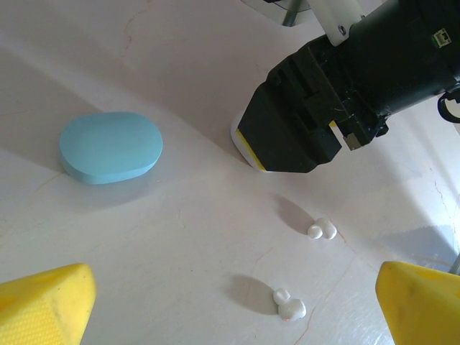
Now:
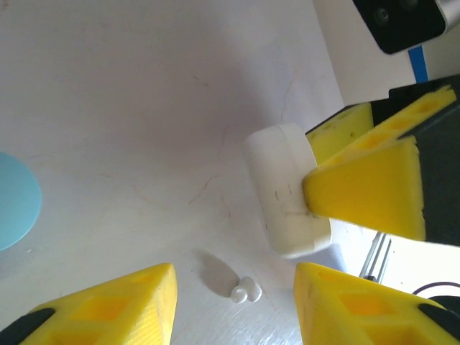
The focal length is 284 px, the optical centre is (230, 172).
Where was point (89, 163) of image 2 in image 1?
[186, 130]
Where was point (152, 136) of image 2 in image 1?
[226, 111]
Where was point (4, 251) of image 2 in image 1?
[144, 180]
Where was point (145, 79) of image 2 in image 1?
[217, 71]
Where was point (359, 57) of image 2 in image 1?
hidden
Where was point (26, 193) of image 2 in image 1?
[153, 138]
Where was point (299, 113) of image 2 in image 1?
hidden
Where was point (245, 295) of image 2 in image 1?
[320, 231]
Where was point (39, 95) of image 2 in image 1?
[152, 89]
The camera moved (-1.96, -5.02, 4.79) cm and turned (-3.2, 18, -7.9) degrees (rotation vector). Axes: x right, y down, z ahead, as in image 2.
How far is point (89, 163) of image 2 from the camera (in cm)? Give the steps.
Match in image 1: (186, 130)
Lens distortion: small
Corrected for the turn = (186, 130) rotated by (3.2, -18, 7.9) degrees = (94, 95)
Disparity in y = 95 - 163 = -68 px
Pixels from centre = 95 - 172 = -77 px
Depth = (focal length × move down - pixels from centre × move ahead) / disparity = (284 × (-5.02) - (-77) × 4.79) / (-68) = (-1425.68 - (-368.83)) / (-68) = -1056.85 / (-68) = 15.5 cm
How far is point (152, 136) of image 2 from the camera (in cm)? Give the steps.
Match in image 1: (226, 111)
Lens distortion: small
Corrected for the turn = (226, 111) rotated by (3.2, -18, 7.9) degrees = (143, 84)
Disparity in y = 84 - 136 = -52 px
Pixels from centre = 84 - 172 = -88 px
Depth = (focal length × move down - pixels from centre × move ahead) / disparity = (284 × (-5.02) - (-88) × 4.79) / (-52) = (-1425.68 - (-421.52)) / (-52) = -1004.16 / (-52) = 19.3 cm
